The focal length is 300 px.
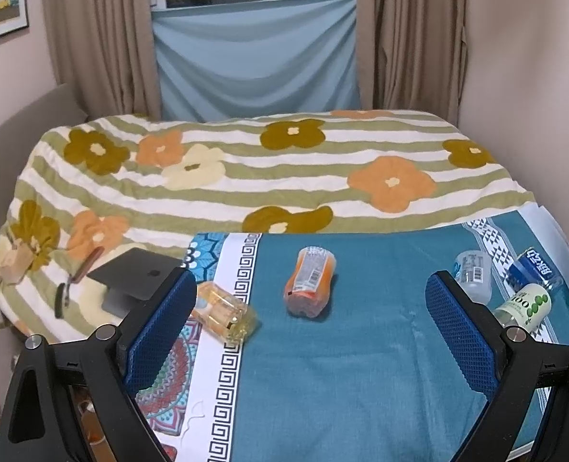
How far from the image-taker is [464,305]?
0.274 ft

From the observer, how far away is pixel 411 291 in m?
0.40

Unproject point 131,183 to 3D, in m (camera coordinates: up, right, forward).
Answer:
(0.159, -0.580, 1.000)

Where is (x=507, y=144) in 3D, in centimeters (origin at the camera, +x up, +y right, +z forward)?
(34.2, 94.7, 95.2)

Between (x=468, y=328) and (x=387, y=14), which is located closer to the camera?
(x=468, y=328)

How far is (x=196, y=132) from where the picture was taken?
46.59 inches

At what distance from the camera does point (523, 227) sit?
1.465 ft

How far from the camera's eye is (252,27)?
1229mm

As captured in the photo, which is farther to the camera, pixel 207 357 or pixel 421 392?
pixel 207 357

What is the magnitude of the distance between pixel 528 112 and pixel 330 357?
1142 mm

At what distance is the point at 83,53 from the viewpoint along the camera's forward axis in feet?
3.43

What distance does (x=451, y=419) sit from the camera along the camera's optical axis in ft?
0.84

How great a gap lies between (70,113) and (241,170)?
106.9 centimetres

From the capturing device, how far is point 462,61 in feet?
3.58

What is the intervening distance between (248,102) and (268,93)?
0.12 m

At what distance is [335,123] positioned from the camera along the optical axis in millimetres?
1168

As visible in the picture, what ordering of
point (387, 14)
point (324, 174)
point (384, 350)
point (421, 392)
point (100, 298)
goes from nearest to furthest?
point (421, 392), point (384, 350), point (100, 298), point (324, 174), point (387, 14)

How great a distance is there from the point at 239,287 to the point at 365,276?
194mm

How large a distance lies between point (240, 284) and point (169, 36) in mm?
1428

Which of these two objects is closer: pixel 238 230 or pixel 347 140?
pixel 238 230

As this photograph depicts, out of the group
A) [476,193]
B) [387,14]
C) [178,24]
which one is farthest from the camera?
[178,24]

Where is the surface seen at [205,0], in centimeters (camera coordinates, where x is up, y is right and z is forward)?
(115.3, -44.8, 113.4)

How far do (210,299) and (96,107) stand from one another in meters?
1.50
